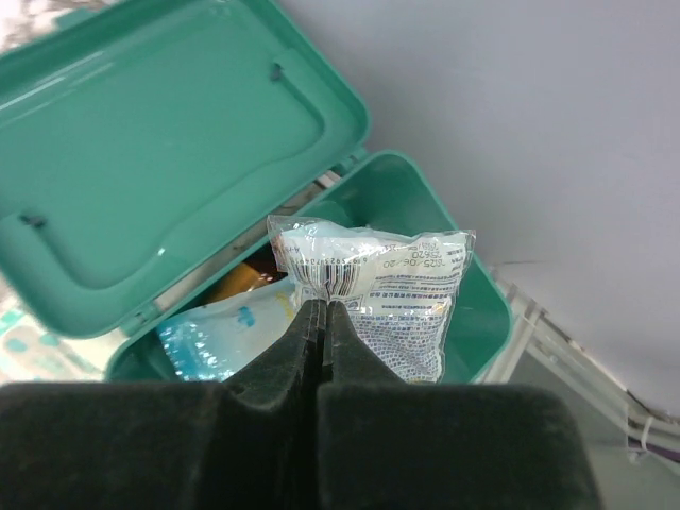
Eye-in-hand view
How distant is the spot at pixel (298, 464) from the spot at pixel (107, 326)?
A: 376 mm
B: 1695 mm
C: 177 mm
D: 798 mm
C
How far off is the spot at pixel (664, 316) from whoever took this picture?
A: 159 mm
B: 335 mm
B
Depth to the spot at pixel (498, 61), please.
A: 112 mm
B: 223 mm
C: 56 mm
B
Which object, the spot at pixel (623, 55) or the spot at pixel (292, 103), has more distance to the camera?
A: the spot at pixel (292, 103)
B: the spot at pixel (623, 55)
A
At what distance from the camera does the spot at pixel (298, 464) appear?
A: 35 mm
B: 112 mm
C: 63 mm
C
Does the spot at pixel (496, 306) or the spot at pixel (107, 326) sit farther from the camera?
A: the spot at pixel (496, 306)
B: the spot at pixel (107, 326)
A
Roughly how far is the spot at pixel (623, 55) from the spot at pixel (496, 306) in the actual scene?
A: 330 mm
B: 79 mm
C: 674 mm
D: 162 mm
D
